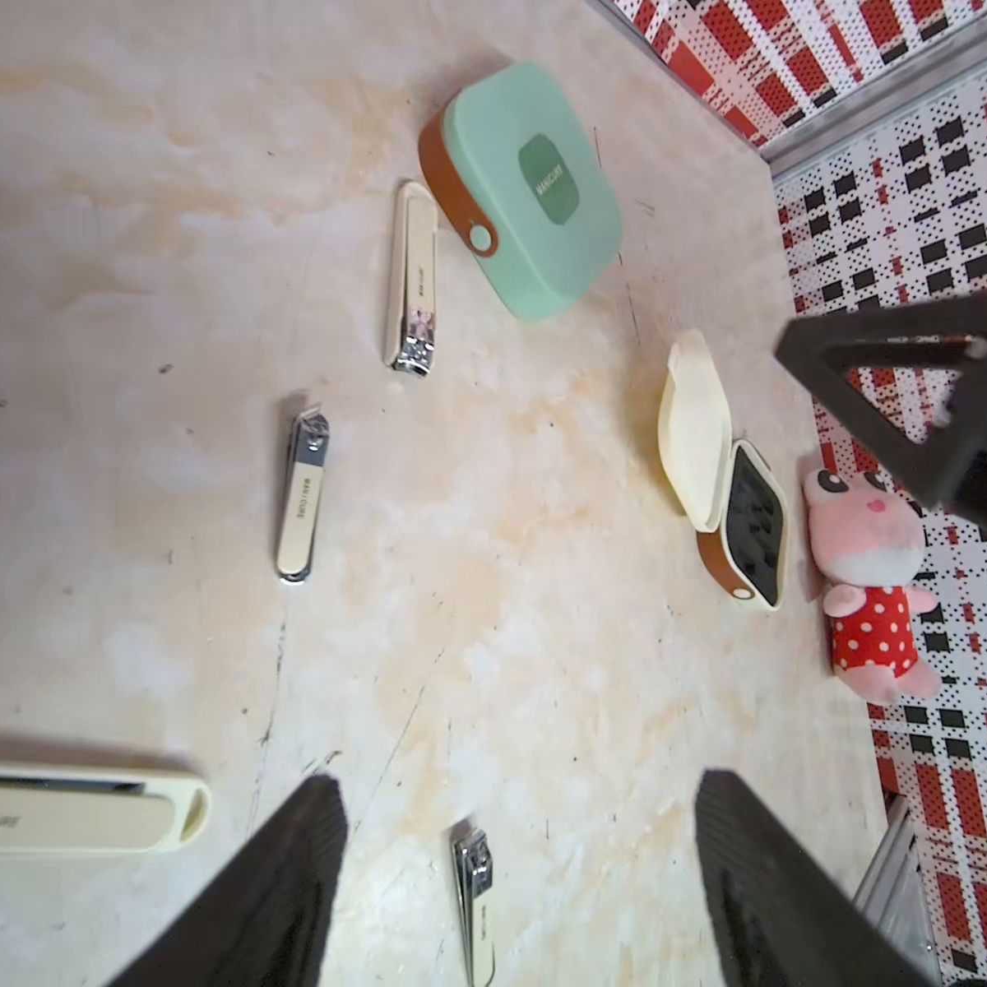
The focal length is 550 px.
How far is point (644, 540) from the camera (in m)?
0.348
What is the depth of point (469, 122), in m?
0.254
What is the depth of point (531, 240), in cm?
27.3
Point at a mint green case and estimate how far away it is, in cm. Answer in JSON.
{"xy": [518, 145], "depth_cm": 27.7}
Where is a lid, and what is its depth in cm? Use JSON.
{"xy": [693, 416], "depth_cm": 35.2}
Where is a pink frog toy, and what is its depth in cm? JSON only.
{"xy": [868, 539], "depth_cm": 49.6}
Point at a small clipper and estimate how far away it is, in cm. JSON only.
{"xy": [414, 313], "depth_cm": 23.3}
